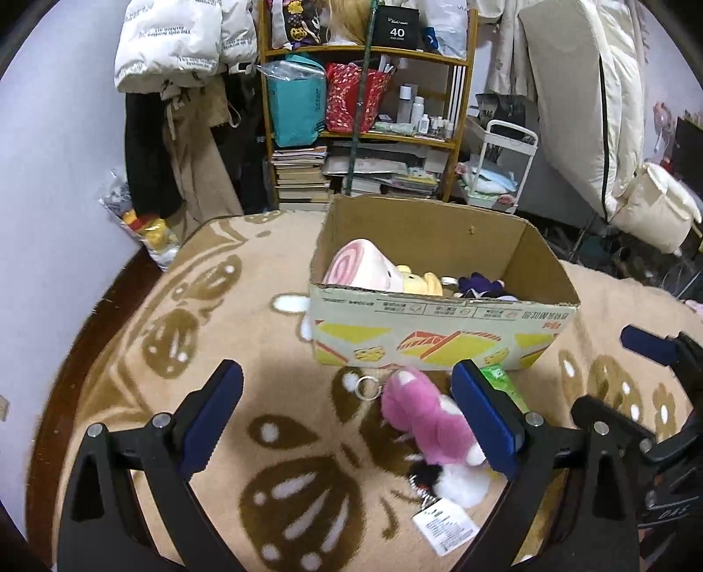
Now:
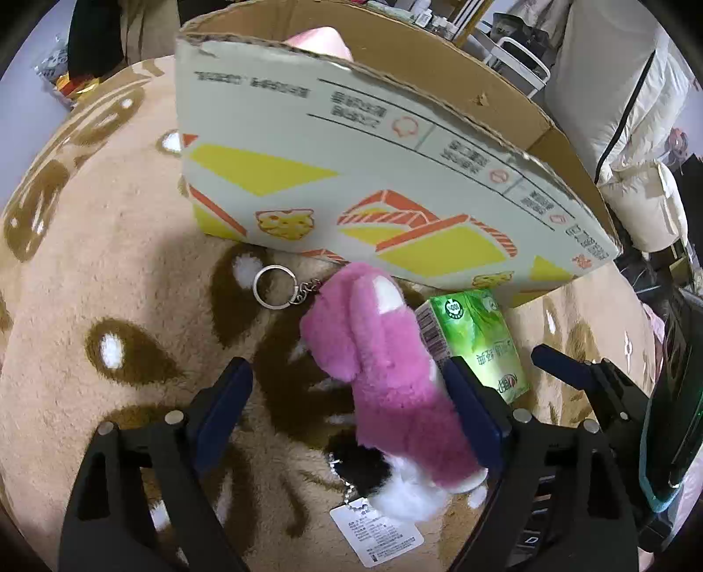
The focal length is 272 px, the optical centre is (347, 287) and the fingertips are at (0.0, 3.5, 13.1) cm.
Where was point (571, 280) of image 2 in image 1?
[554, 337]
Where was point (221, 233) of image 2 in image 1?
[333, 362]
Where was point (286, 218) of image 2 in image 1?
[370, 351]
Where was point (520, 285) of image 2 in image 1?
[518, 354]
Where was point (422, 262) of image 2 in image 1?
[448, 359]
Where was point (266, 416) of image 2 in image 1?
[369, 457]
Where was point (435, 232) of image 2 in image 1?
[447, 342]
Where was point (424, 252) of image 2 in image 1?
[446, 353]
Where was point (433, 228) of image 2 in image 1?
[445, 341]
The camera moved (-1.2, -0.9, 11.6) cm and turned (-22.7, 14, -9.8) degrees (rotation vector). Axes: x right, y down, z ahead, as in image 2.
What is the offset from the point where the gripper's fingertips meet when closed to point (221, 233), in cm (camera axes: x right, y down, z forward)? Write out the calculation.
In image 1: (333, 362)
Lens distortion: too large to triangulate
Estimated depth ≈ 13.1 cm
Right of the camera ≈ -6.7 cm
Down from the camera ≈ -2.9 cm
Offset = (right, down, depth) − fingertips = (-6.7, -2.9, 13.1) − (0.0, 3.5, 13.1) = (-6.7, -6.4, 0.0) cm
Between the fingers? no
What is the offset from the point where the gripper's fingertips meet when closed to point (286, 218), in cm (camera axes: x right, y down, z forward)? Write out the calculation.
In image 1: (370, 351)
Lens distortion: too large to triangulate
Estimated depth ≈ 11.7 cm
Right of the camera ≈ -2.7 cm
Down from the camera ≈ -3.1 cm
Offset = (right, down, depth) − fingertips = (-2.7, -3.1, 11.7) − (0.0, 3.5, 13.1) = (-2.7, -6.6, -1.4) cm
Between the fingers? no
